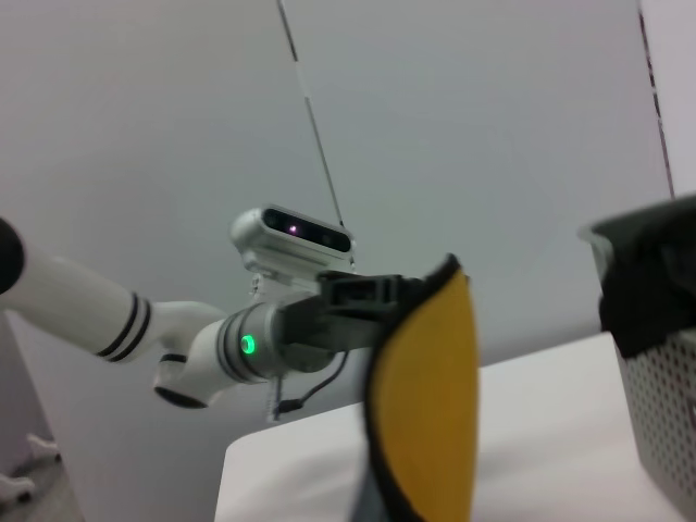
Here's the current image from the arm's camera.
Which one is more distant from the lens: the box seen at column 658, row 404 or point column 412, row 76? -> point column 412, row 76
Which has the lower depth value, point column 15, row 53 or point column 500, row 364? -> point column 15, row 53
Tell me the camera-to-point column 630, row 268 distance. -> roughly 0.410 m
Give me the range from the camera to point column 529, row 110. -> roughly 0.798 m
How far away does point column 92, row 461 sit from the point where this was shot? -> roughly 0.807 m
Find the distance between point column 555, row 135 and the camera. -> roughly 0.809 m
